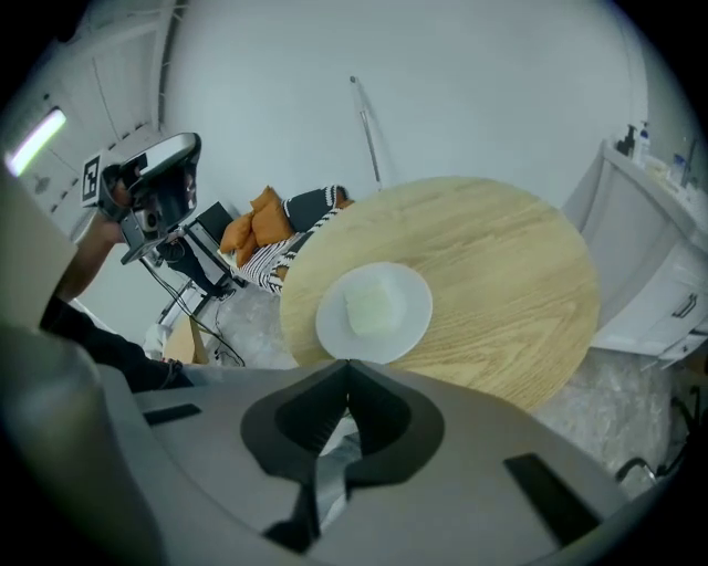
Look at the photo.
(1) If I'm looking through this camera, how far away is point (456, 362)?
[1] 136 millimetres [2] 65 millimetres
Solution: 1
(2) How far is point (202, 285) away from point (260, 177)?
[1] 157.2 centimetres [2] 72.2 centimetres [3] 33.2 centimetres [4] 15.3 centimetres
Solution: 1
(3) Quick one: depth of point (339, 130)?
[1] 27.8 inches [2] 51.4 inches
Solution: 1
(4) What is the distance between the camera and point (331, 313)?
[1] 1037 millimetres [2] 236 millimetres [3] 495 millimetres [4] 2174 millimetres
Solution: 2
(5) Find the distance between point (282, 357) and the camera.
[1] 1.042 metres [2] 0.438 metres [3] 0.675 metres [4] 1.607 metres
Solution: 1
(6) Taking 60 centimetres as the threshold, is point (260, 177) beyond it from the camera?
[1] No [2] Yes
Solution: 2
